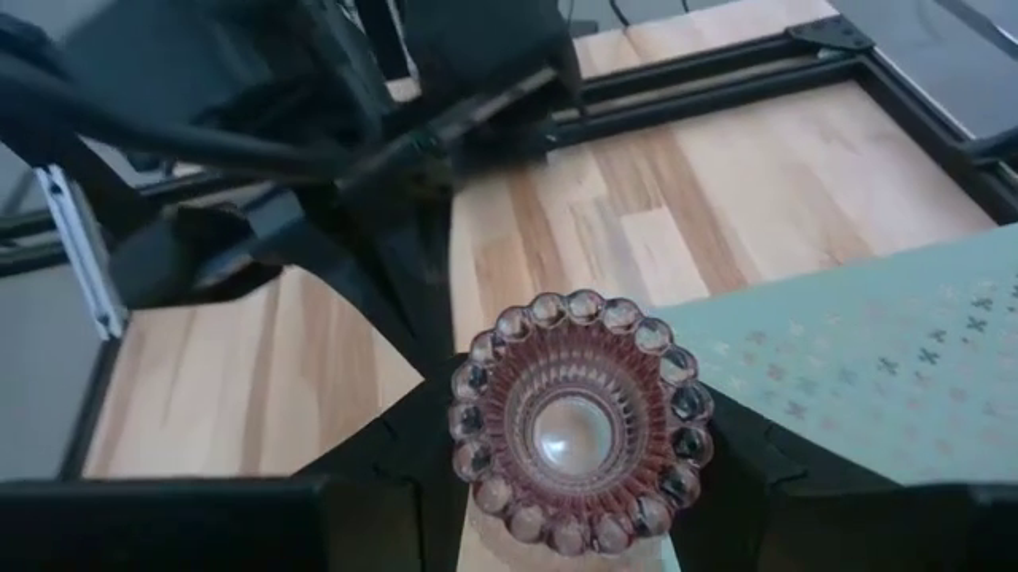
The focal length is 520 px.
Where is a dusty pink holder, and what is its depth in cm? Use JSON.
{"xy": [581, 410], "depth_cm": 8.1}
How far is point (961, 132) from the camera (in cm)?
42.8
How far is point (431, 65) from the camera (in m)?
0.16
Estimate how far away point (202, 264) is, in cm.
19.3
